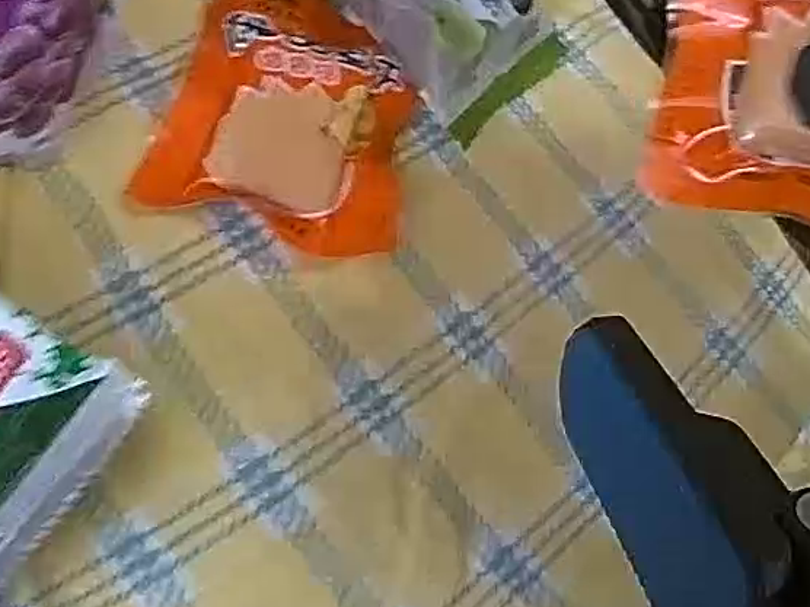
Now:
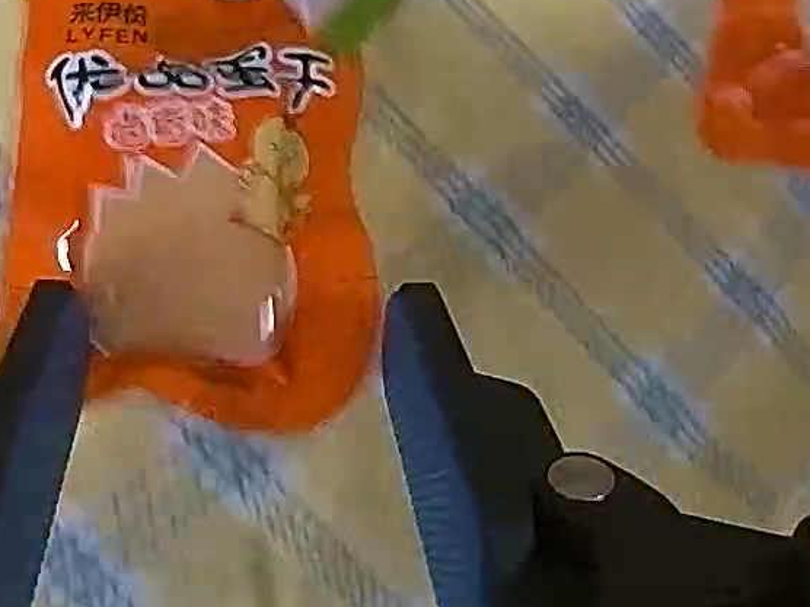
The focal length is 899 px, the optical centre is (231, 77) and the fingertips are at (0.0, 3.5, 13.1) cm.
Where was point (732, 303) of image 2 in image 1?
[716, 354]
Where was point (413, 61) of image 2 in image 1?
[501, 159]
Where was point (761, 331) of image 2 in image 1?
[737, 374]
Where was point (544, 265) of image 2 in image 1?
[585, 305]
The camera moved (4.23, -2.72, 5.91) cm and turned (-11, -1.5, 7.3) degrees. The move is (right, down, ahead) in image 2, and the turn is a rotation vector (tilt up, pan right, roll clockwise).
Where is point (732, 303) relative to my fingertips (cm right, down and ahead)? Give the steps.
Match in image 1: (716, 354)
Lens distortion: significant, but it mostly cancels in the depth
Corrected for the turn = (716, 354) rotated by (11, 1.5, -7.3) degrees = (750, 113)
Shift in y = 113 - 303 = -190 px
Pixels from centre = 113 - 77 = 36 px
Depth = (focal length × move down - pixels from centre × move ahead) / shift = (899 × (-2.72) - 36 × 5.91) / (-190) = (-2445.28 - 212.76) / (-190) = -2658.04 / (-190) = 14.0 cm
Right of the camera ≈ 9.0 cm
Down from the camera ≈ 4.1 cm
Offset = (right, down, depth) - fingertips = (9.0, 4.1, 14.0) - (0.0, 3.5, 13.1) = (9.0, 0.6, 0.9) cm
Is that point where the fingertips would close? no
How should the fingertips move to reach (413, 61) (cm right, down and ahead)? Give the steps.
Match in image 1: (501, 159)
Lens distortion: too large to triangulate
Depth by eye ≈ 16.1 cm
Right of the camera = (x - centre x) × depth / focal length = (413 - 231) × 16.1 / 899 = 3.3 cm
Down from the camera = (y - centre y) × depth / focal length = (61 - 77) × 16.1 / 899 = -0.3 cm
Offset = (right, down, depth) - fingertips = (3.3, -0.3, 16.1) - (0.0, 3.5, 13.1) = (3.3, -3.8, 3.0) cm
Is that point where the fingertips would close? no
